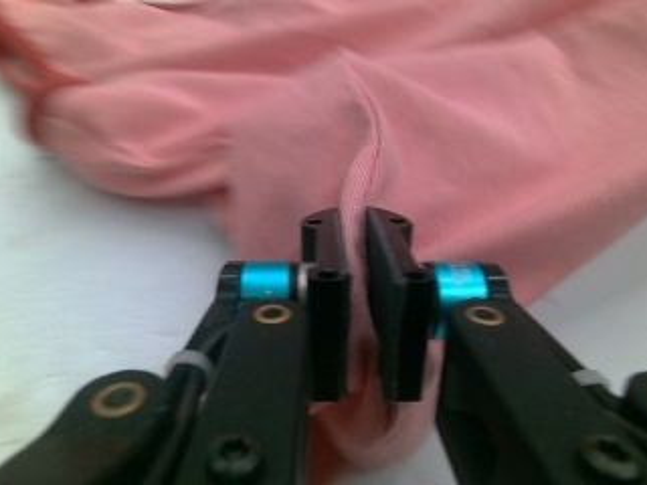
Q1. Between the spot at pixel [601, 207] and the spot at pixel [601, 55], which is nearer the lens?
A1. spot at pixel [601, 207]

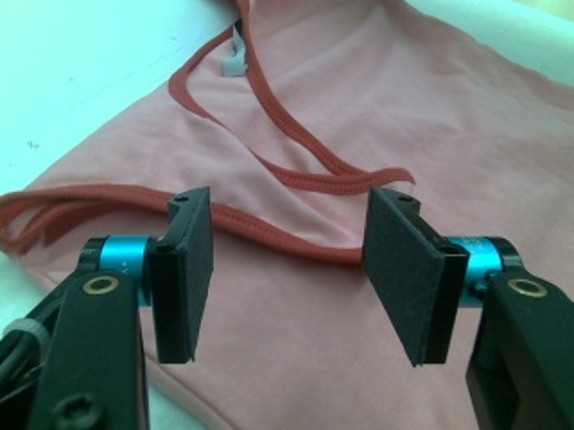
Q2. Between the spot at pixel [330, 201] and the spot at pixel [397, 206], which is nearer the lens?
A2. spot at pixel [397, 206]

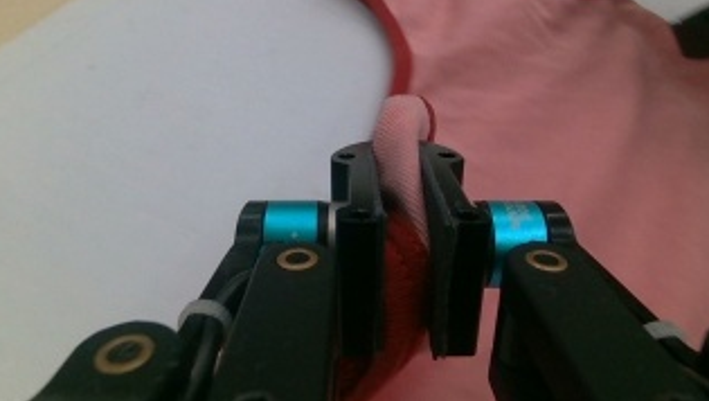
Q3. Between the spot at pixel [494, 73] and the spot at pixel [444, 226], which is nearer the lens?
A3. spot at pixel [444, 226]

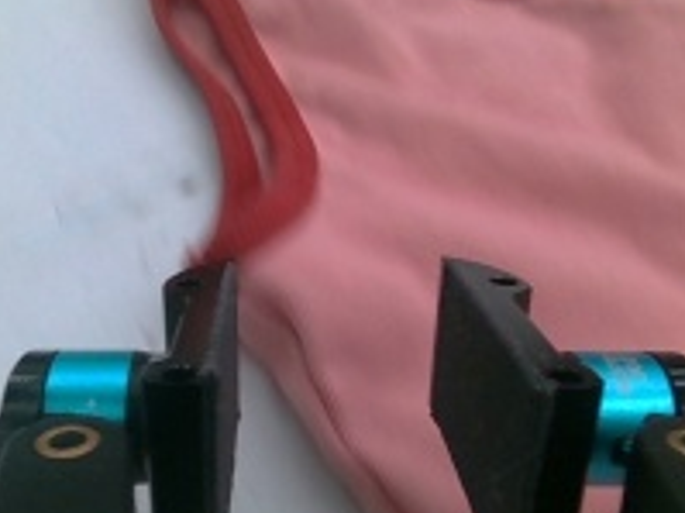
Q4. Between the spot at pixel [476, 194] and the spot at pixel [111, 494], which is nearer the lens?
A4. spot at pixel [111, 494]

